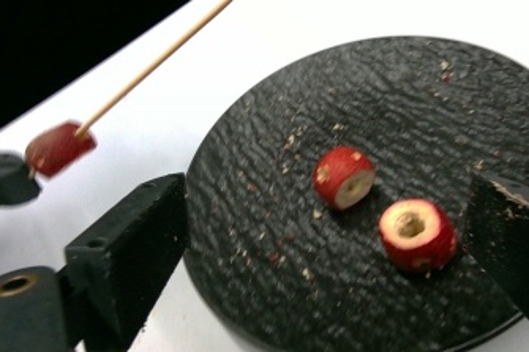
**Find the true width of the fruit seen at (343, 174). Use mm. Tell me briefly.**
Edge to edge, the fruit seen at (343, 174) spans 28 mm.

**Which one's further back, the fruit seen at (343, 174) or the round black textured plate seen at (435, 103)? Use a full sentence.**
Between the fruit seen at (343, 174) and the round black textured plate seen at (435, 103), the more distant from the lens is the round black textured plate.

